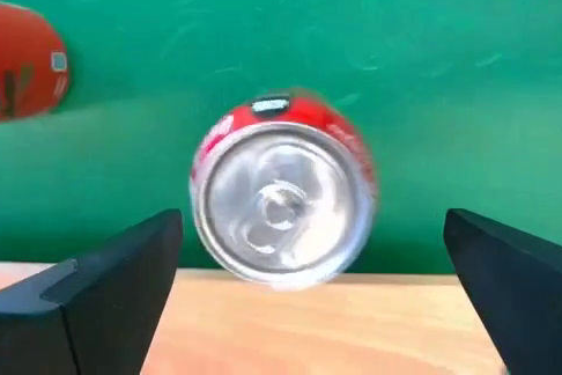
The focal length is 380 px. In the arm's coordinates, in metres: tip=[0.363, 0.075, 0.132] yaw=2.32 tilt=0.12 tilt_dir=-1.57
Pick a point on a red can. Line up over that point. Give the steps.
Red can: at (281, 208)
Spot straight below the gripper: (324, 217)
Offset right in the image ≈ -0.014 m
Offset up in the image ≈ 0.003 m
Image right, in the arm's axes = (cos(yaw), sin(yaw)) = (cos(2.32), sin(2.32)) = (-0.681, 0.732)
Image up, in the arm's axes = (-sin(yaw), cos(yaw)) = (-0.732, -0.681)
Move = offset right * image right + offset up * image up = -0.014 * (-0.681, 0.732) + 0.003 * (-0.732, -0.681) = (0.007, -0.012) m
Target = tip + move = (0.363, 0.075) + (0.007, -0.012) = (0.370, 0.063) m
Length of the move = sqrt(0.007^2 + (-0.012)^2) = 0.014 m
Lined up to begin with (within 0.02 m)? 0.014 < 0.02, so yes
